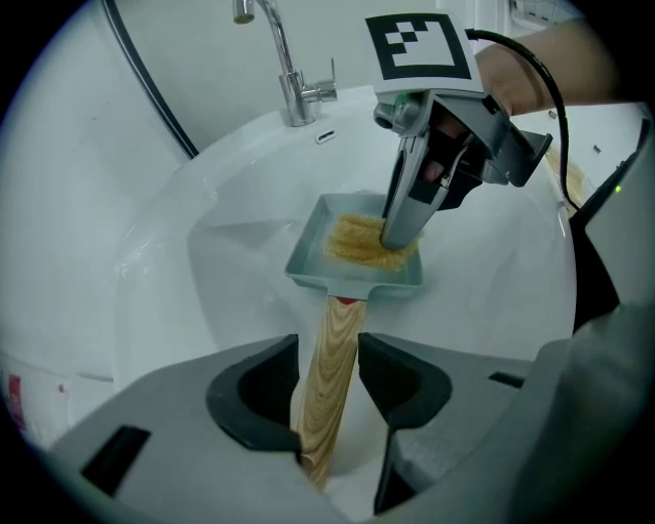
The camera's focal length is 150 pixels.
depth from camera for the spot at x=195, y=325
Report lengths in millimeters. 109
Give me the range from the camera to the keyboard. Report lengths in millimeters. Keyboard not visible
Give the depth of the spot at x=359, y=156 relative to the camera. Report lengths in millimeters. 326
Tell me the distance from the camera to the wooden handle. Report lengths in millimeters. 108
